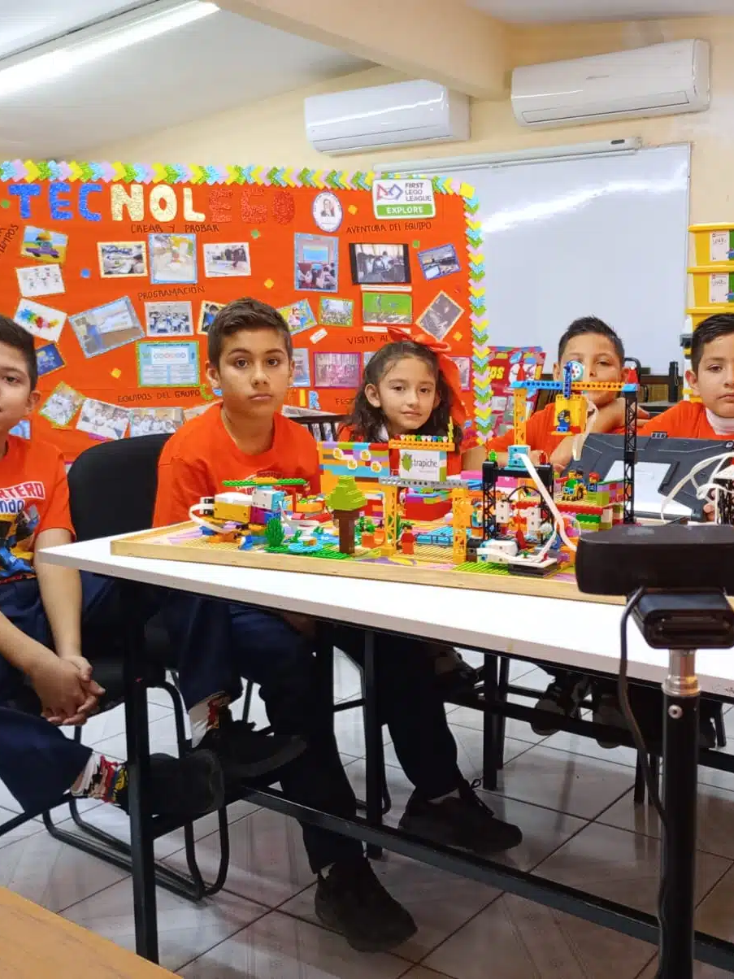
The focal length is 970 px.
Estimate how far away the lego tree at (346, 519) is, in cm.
149.6
